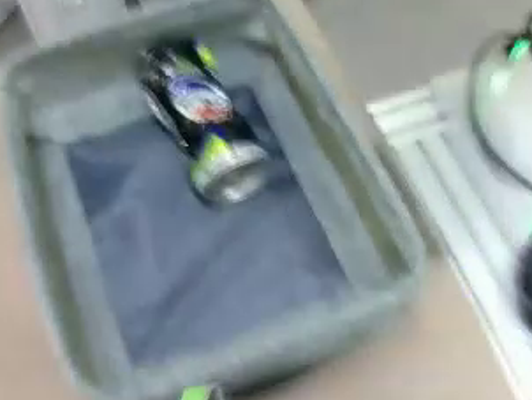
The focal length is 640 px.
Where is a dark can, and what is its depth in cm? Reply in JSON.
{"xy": [192, 106], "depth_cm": 45.6}
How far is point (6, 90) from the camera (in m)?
0.439
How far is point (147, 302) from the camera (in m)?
0.445
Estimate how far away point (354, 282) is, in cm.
44.1
